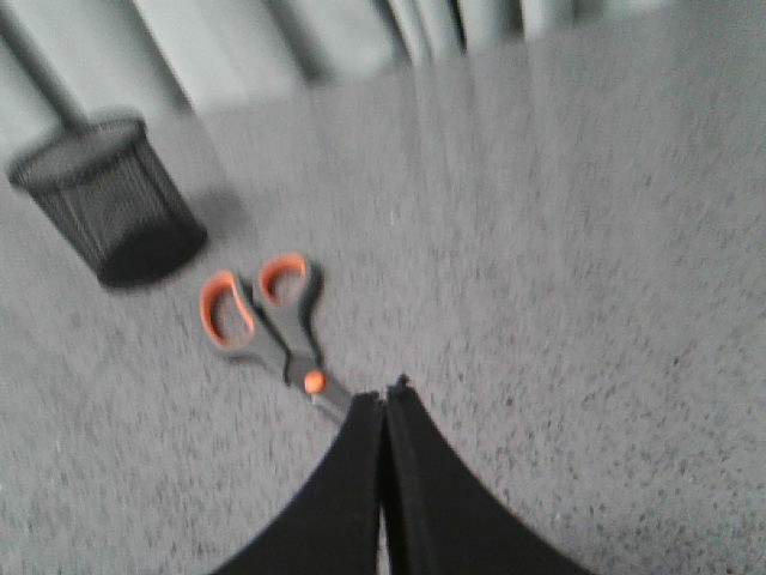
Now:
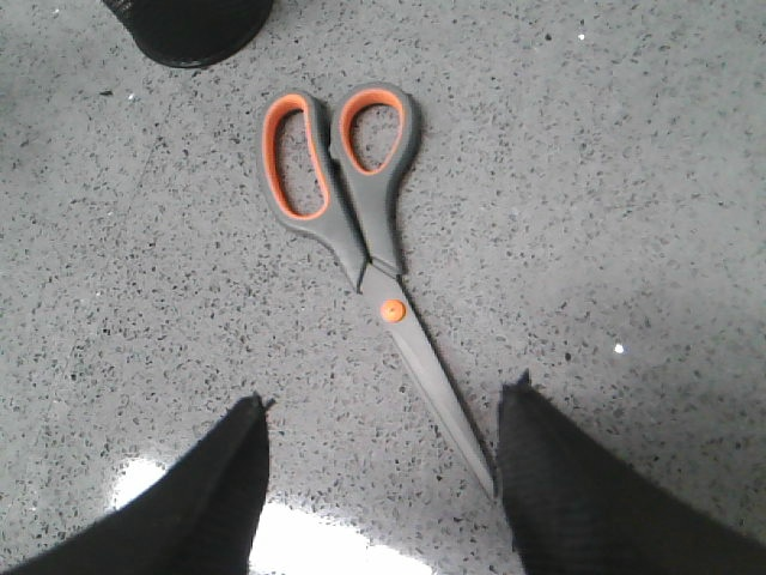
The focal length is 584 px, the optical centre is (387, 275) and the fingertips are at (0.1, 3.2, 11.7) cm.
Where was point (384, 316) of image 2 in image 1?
[309, 388]
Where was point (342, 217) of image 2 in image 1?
[266, 335]
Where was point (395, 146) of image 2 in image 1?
[302, 284]
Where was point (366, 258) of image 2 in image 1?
[288, 355]
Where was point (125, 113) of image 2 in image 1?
[89, 325]
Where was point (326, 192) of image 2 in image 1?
[251, 323]
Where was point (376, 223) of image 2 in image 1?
[293, 330]
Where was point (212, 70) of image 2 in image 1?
[160, 280]
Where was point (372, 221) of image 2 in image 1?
[290, 329]
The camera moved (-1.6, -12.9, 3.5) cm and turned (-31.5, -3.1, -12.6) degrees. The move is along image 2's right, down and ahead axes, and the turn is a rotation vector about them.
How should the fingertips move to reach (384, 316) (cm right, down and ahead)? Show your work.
Same point in image 1: (309, 388)
Lens distortion: small
Corrected for the turn = (309, 388) rotated by (31.5, 3.1, 12.6) degrees = (352, 41)
Disparity in y = 41 - 316 = -275 px
Pixels from centre = 41 - 275 = -234 px
Depth = (focal length · move down - pixels from centre · move ahead) / disparity = (584 · (-12.9) - (-234) · 3.5) / (-275) = (-7533.6 - (-819)) / (-275) = -6714.6 / (-275) = 24.4 cm
Right of the camera = (x - centre x) · depth / focal length = (384 - 387) · 24.4 / 584 = -0.1 cm
Down from the camera = (y - centre y) · depth / focal length = (316 - 275) · 24.4 / 584 = 1.7 cm
Offset = (right, down, depth) - fingertips = (-0.1, 1.7, 24.4) - (0.1, 3.2, 11.7) = (-0.2, -1.5, 12.7) cm
Between the fingers? no
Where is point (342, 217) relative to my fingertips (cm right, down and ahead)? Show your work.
Same point in image 1: (266, 335)
Lens distortion: small
Corrected for the turn = (266, 335) rotated by (31.5, 3.1, 12.6) degrees = (315, -30)
Disparity in y = -30 - 217 = -247 px
Pixels from centre = -30 - 275 = -305 px
Depth = (focal length · move down - pixels from centre · move ahead) / disparity = (584 · (-12.9) - (-305) · 3.5) / (-247) = (-7533.6 - (-1067.5)) / (-247) = -6466.1 / (-247) = 26.2 cm
Right of the camera = (x - centre x) · depth / focal length = (342 - 387) · 26.2 / 584 = -2.0 cm
Down from the camera = (y - centre y) · depth / focal length = (217 - 275) · 26.2 / 584 = -2.6 cm
Offset = (right, down, depth) - fingertips = (-2.0, -2.6, 26.2) - (0.1, 3.2, 11.7) = (-2.1, -5.8, 14.5) cm
Between the fingers? no
